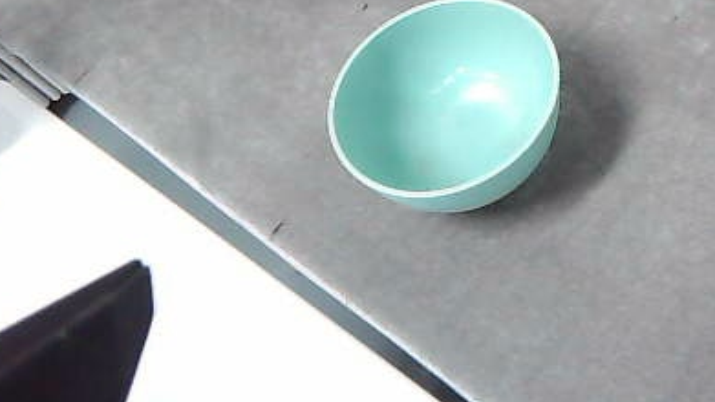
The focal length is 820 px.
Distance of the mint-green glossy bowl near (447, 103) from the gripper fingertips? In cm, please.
34.3
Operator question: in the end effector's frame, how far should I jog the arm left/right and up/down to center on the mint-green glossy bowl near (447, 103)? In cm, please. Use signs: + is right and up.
-0.5, -10.6
